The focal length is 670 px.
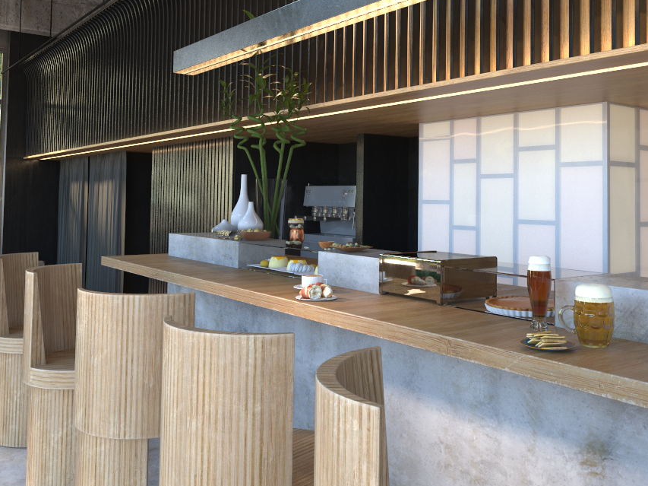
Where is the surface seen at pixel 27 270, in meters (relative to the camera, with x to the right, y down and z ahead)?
(-1.31, 0.11, 3.14)

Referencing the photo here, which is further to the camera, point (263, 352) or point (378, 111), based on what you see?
point (378, 111)

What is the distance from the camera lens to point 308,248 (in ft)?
11.1

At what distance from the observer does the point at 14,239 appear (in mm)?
11091

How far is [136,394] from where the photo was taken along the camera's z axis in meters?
2.39

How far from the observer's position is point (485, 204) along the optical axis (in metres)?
4.50

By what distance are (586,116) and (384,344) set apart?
1.97 meters

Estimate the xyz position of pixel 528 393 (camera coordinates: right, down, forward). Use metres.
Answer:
(0.68, 0.50, 2.26)

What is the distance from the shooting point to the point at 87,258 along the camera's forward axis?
32.4ft

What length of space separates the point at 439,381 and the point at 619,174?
1973 millimetres

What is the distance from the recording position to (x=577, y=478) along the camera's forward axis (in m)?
2.12

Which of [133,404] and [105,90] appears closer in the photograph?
[133,404]

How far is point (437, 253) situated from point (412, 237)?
3.27m

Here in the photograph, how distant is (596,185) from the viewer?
379cm

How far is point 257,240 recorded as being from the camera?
393cm

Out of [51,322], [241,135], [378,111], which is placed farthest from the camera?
[241,135]

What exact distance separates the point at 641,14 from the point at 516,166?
183cm

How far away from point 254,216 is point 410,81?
1250 mm

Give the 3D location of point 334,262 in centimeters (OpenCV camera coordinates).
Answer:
(5, 9, 315)

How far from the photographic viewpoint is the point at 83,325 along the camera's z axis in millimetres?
2460

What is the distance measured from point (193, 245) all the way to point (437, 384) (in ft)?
7.44

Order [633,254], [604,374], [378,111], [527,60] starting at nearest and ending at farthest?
1. [604,374]
2. [527,60]
3. [633,254]
4. [378,111]
